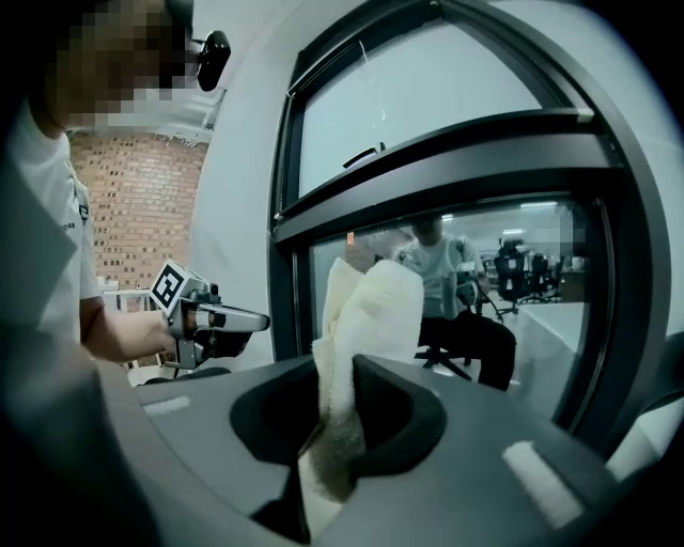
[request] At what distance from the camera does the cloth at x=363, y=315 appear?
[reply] 10.8 cm.
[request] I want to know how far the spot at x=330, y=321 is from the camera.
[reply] 11.2 cm.
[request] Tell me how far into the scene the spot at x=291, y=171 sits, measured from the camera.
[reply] 58.3 cm.
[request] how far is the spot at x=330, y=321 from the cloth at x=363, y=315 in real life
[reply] 2.4 cm.
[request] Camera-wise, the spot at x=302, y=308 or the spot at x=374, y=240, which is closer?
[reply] The spot at x=374, y=240.
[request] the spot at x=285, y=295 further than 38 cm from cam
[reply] Yes.
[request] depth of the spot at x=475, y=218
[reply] 28.7 cm.
